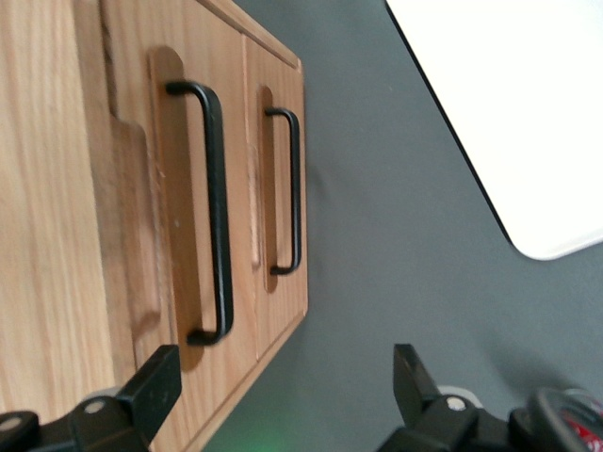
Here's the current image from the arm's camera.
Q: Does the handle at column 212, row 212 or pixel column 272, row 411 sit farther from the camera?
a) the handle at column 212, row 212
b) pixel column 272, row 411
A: b) pixel column 272, row 411
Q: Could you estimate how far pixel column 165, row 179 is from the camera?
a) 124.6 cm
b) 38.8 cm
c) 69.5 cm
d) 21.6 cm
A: d) 21.6 cm
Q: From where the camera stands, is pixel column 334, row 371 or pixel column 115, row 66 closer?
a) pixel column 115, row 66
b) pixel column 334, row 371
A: a) pixel column 115, row 66
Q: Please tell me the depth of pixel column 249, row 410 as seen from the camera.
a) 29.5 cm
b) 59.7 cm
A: b) 59.7 cm
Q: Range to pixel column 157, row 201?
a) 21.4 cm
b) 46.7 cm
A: a) 21.4 cm
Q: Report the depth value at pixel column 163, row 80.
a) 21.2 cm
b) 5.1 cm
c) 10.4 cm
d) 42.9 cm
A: a) 21.2 cm
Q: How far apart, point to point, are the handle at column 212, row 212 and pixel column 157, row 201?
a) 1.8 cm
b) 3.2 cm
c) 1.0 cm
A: b) 3.2 cm
